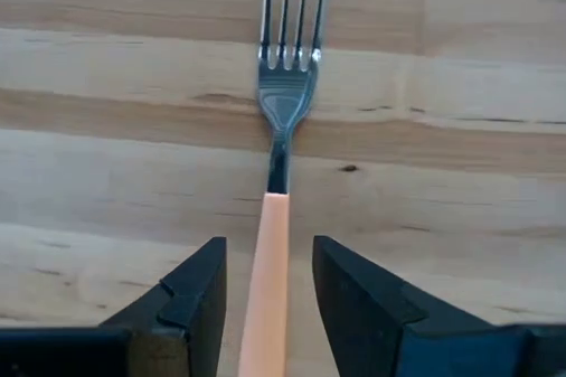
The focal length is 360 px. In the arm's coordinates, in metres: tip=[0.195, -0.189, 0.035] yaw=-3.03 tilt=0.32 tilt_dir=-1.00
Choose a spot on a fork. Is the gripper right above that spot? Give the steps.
Fork: at (269, 210)
Going straight down, the gripper lands at: (279, 225)
Offset right in the image ≈ -0.004 m
Offset up in the image ≈ 0.007 m
Image right, in the arm's axes = (cos(yaw), sin(yaw)) = (cos(-3.03), sin(-3.03)) = (-0.994, -0.111)
Image up, in the arm's axes = (-sin(yaw), cos(yaw)) = (0.111, -0.994)
Move = offset right * image right + offset up * image up = -0.004 * (-0.994, -0.111) + 0.007 * (0.111, -0.994) = (0.005, -0.007) m
New position = tip + move = (0.195, -0.189) + (0.005, -0.007) = (0.200, -0.196) m
Length of the move = sqrt(0.005^2 + (-0.007)^2) = 0.009 m
Lined up (within 0.02 m)? 0.009 < 0.02, so yes
